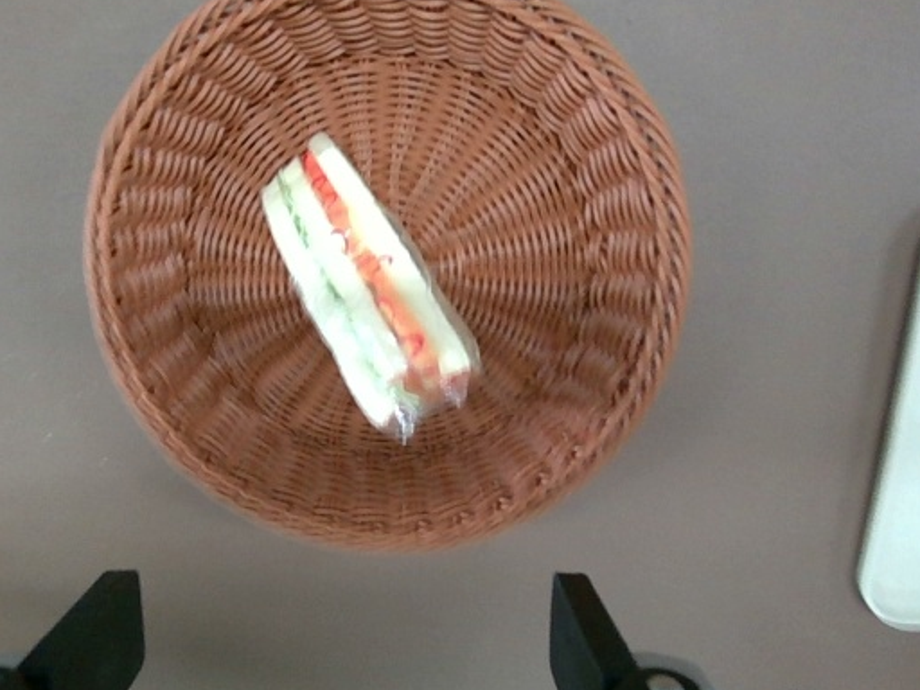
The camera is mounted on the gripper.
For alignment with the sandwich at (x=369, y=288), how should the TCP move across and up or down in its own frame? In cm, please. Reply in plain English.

To center the sandwich at (x=369, y=288) on the tool axis, the gripper moves 0.2 cm left and 5.9 cm up.

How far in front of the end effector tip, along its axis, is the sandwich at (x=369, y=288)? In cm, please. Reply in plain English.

Measured along the approach axis, the fingertips are short of the sandwich at (x=369, y=288) by 14.5 cm.

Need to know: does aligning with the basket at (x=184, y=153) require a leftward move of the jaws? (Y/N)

Y

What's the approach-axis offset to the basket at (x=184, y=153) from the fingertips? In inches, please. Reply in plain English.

Looking down the gripper's axis, the fingertips are behind the basket at (x=184, y=153) by 8.4 in.

